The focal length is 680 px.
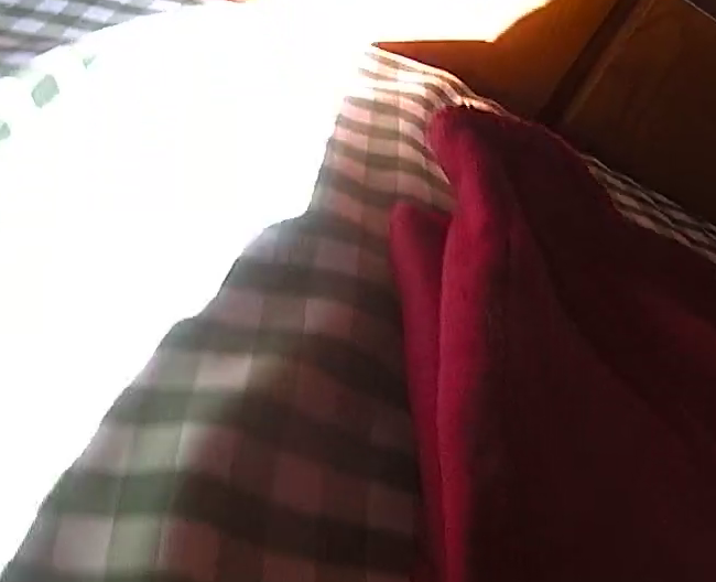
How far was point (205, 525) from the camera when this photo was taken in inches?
5.75

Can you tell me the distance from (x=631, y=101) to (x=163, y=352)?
1.595 feet

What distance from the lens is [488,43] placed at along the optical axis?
518mm

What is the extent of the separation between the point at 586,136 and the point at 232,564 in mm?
515

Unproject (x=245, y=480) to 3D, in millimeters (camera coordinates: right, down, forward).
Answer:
(-29, 45, 159)

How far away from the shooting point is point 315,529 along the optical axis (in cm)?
15.7

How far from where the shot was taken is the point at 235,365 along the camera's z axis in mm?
187

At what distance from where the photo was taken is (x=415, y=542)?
0.166m

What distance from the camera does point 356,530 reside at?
161mm

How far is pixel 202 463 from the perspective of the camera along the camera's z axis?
0.158 metres

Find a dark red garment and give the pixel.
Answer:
(657, 472)

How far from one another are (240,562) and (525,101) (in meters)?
0.494

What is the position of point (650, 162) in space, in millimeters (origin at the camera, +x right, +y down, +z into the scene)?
(258, -126, 562)

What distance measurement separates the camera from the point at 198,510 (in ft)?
0.486
